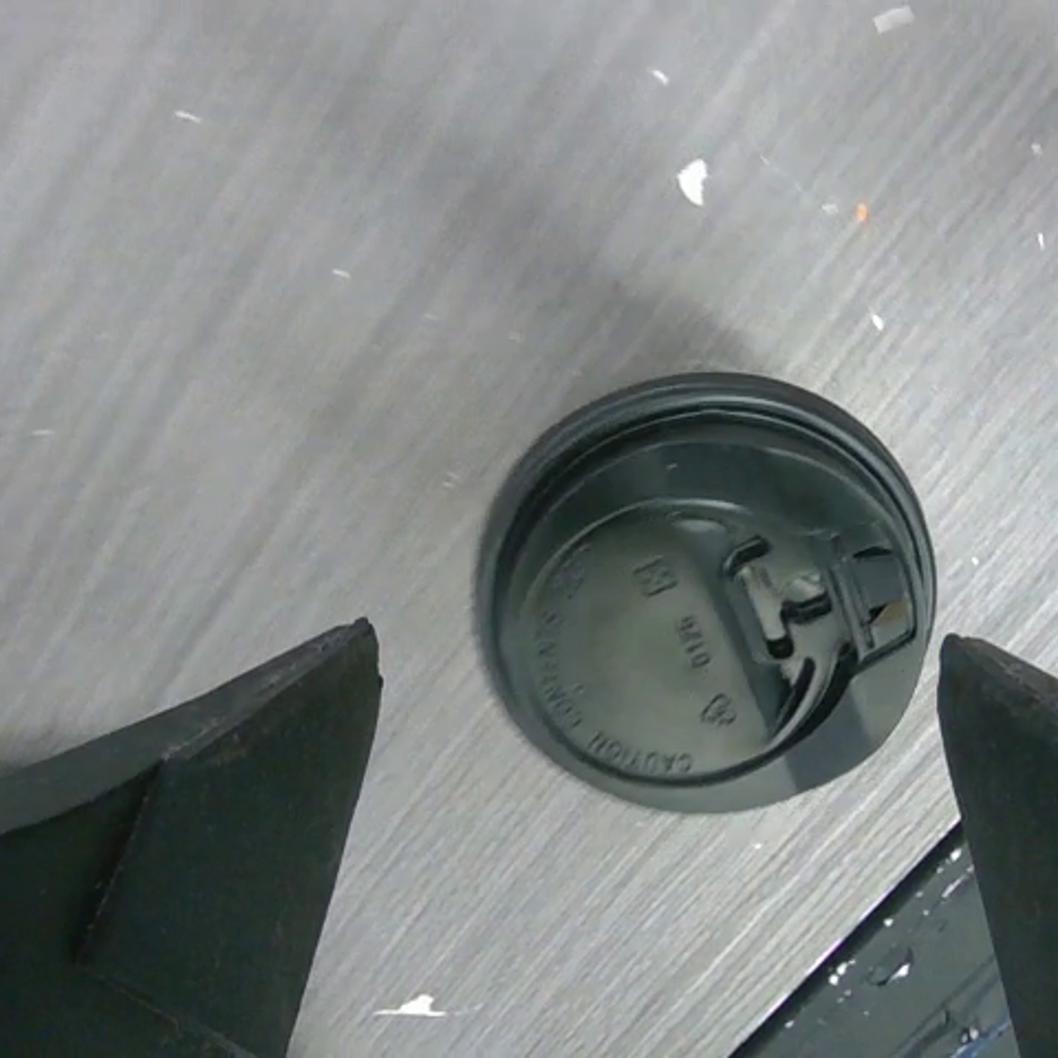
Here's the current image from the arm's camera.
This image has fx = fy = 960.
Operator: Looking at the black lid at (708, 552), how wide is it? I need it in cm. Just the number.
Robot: 8.4
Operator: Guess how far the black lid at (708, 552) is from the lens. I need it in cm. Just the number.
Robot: 17.0
